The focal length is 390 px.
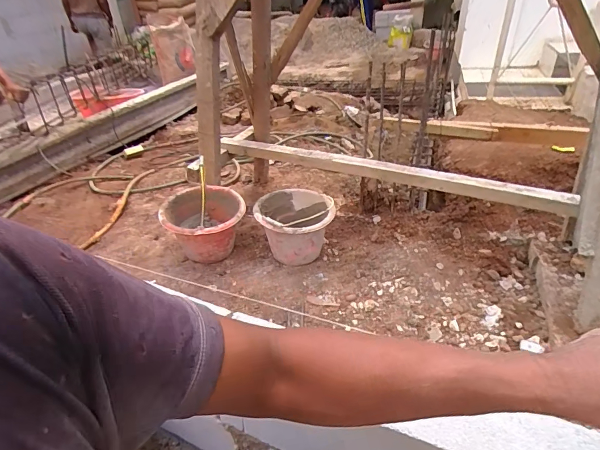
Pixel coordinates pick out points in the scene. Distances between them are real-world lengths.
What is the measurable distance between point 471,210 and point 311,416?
4.874 ft

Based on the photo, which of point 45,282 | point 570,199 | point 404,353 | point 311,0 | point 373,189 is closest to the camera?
point 45,282

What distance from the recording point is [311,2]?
1.431 meters

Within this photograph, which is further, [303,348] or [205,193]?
[205,193]

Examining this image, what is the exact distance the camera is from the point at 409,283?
1.356 meters

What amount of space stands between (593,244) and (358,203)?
88.4 cm

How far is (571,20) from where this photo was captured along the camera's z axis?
1139 mm

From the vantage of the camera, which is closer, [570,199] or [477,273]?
[570,199]

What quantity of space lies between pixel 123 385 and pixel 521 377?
0.276 metres

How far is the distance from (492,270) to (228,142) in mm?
1242

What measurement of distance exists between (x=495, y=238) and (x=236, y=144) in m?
1.188

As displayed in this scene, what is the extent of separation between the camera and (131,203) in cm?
208.6

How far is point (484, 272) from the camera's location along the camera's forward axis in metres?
1.434

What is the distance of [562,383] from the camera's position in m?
0.279

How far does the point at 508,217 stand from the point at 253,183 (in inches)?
50.15

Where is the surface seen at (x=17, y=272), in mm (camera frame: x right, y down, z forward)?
(-140, 23, 191)

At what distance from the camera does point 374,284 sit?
136.4 cm

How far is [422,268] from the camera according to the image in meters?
1.409

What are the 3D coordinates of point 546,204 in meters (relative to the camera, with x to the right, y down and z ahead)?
(0.798, -0.068, 1.258)

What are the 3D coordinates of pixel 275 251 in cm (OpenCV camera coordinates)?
(-9.5, 9.9, 147.0)

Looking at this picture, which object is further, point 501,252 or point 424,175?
point 501,252

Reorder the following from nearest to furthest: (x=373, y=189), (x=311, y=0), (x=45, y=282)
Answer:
(x=45, y=282) < (x=311, y=0) < (x=373, y=189)

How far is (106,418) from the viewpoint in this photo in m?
0.230
